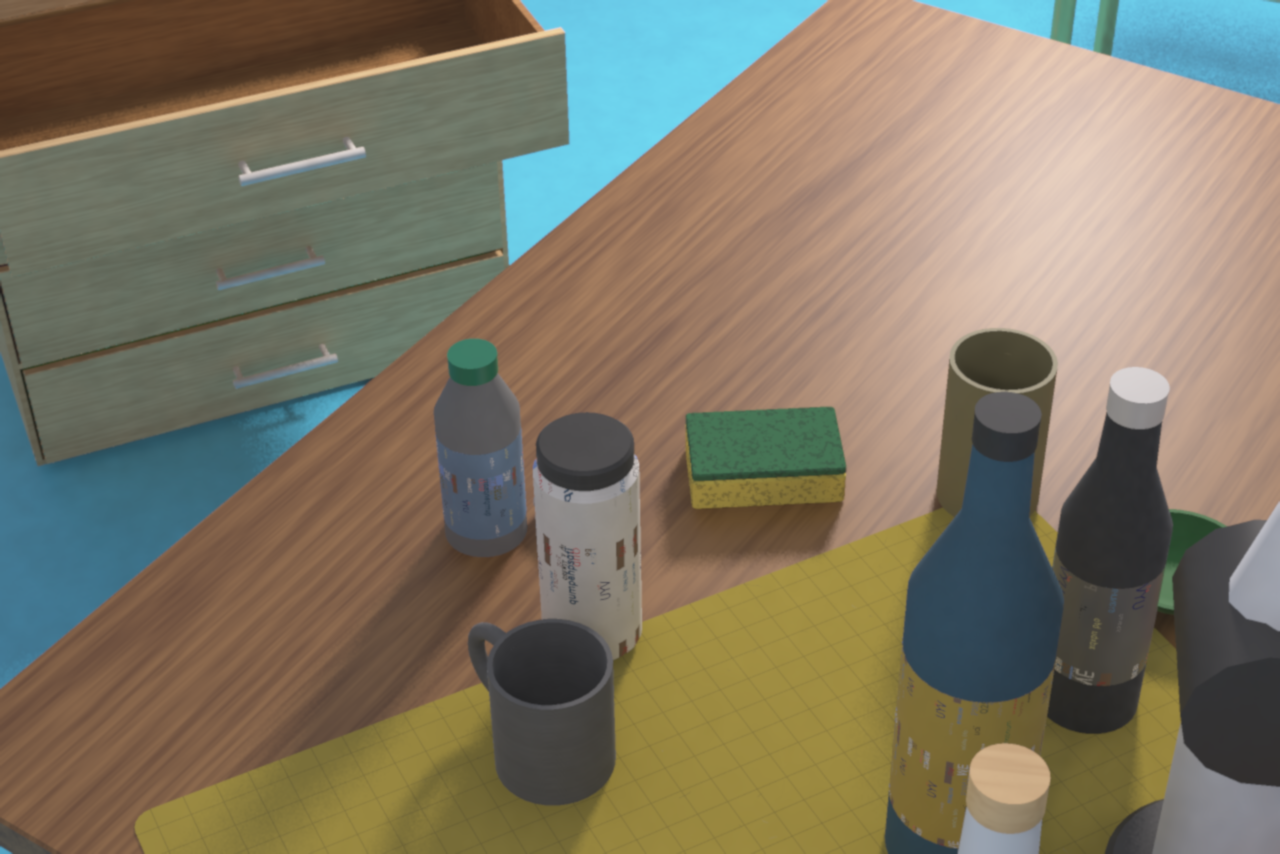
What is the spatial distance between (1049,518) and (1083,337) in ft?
0.651

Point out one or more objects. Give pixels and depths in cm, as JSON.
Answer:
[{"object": "jar", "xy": [589, 526], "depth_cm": 118.5}, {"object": "mug", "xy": [548, 736], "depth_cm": 114.3}]

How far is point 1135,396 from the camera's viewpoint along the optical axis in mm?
1083

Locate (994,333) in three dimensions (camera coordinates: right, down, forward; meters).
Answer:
(0.222, -0.059, 1.331)

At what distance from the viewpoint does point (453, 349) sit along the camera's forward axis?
1270 millimetres

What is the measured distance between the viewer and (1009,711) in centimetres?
103.7

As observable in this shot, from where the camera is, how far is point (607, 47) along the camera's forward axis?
339.8cm

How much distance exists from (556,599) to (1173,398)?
1.585ft

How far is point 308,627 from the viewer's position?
1.290 metres

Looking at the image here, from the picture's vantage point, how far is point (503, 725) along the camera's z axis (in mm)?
1153

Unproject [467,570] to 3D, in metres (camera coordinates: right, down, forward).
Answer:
(-0.108, 0.090, 1.327)

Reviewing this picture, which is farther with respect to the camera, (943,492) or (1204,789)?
(943,492)

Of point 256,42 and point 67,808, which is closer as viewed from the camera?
point 67,808

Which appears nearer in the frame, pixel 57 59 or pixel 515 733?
pixel 515 733

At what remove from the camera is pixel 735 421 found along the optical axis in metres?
1.390

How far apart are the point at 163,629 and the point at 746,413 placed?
1.305ft

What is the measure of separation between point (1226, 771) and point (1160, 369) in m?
0.542

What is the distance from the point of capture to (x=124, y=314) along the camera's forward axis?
2.522 m
